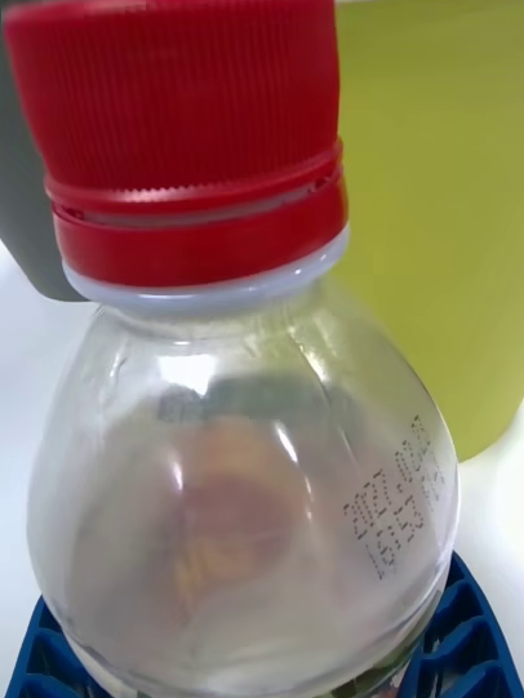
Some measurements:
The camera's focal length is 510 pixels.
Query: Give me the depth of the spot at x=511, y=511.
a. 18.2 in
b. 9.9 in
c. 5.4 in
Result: b
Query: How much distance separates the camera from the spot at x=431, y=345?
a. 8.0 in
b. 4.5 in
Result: a
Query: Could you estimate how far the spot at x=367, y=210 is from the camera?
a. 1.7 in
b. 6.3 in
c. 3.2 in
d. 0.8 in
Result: b
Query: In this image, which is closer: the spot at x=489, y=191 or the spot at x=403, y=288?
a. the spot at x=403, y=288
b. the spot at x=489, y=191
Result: b
